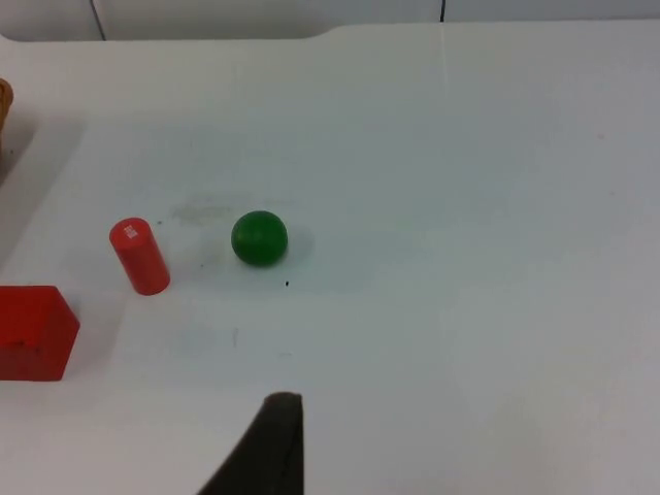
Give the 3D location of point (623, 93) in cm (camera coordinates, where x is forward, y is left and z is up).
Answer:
(62.3, -28.9, 16.9)

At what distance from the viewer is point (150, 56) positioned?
69.6 cm

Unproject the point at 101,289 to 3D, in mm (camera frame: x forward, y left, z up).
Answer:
(490, 176, -19)

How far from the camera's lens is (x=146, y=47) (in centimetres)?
70.7

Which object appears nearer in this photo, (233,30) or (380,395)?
(380,395)

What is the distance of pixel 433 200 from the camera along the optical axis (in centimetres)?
53.9

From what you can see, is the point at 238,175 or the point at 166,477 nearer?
the point at 166,477

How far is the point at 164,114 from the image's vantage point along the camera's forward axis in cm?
62.9

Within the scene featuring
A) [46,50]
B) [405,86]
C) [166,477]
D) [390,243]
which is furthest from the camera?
[46,50]

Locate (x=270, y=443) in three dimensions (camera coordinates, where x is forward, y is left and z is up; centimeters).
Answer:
(9.2, 0.9, -2.6)

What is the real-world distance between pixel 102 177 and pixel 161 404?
0.804 feet

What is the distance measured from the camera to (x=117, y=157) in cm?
58.9

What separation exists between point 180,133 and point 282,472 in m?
0.565

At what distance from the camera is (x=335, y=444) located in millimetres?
402

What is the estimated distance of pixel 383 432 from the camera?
406mm

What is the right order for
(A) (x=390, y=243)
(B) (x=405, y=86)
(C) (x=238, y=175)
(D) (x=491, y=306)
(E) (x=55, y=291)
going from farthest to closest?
(B) (x=405, y=86)
(C) (x=238, y=175)
(A) (x=390, y=243)
(D) (x=491, y=306)
(E) (x=55, y=291)

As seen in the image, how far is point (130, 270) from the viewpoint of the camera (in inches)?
18.17

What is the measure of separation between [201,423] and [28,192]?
28.9cm

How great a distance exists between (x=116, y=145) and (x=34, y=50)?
0.698 ft

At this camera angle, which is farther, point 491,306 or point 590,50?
point 590,50

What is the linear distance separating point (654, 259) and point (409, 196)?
0.645ft

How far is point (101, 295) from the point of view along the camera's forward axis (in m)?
0.487

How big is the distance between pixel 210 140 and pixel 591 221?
34.7cm
